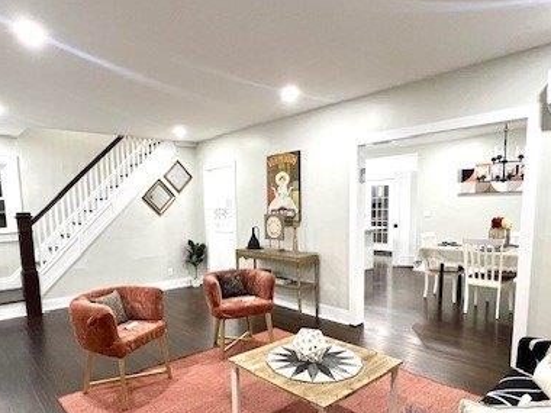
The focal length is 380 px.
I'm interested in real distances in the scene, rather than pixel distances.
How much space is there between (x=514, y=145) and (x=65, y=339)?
7.43 m

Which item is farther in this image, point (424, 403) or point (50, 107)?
point (50, 107)

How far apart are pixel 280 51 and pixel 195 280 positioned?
4.63 meters

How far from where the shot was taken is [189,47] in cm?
279

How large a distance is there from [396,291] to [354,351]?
373 centimetres

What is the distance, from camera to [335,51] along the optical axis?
297 cm

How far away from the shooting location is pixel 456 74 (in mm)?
3526

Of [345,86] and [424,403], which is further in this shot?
[345,86]

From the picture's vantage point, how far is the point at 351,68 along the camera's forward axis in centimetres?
335

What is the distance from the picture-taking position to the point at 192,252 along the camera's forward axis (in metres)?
6.42

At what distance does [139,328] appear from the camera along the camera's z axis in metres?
2.82

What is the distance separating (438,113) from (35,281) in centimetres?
497

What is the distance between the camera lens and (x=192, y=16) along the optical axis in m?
2.36

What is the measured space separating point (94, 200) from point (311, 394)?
5115mm

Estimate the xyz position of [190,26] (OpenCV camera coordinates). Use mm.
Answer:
(-544, -1101, 2490)

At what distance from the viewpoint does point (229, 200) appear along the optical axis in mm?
6002

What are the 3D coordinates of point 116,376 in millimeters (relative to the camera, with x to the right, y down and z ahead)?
(-1337, 1431, 2915)

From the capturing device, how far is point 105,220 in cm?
555

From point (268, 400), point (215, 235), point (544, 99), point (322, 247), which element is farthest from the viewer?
point (215, 235)

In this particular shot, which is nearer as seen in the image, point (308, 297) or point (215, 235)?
point (308, 297)

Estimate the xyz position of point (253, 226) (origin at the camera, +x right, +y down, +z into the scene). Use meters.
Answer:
(-0.35, 0.34, 5.56)

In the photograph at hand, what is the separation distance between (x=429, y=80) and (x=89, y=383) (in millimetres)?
3888

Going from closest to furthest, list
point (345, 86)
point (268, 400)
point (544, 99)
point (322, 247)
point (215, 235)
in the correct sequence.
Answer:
1. point (268, 400)
2. point (544, 99)
3. point (345, 86)
4. point (322, 247)
5. point (215, 235)
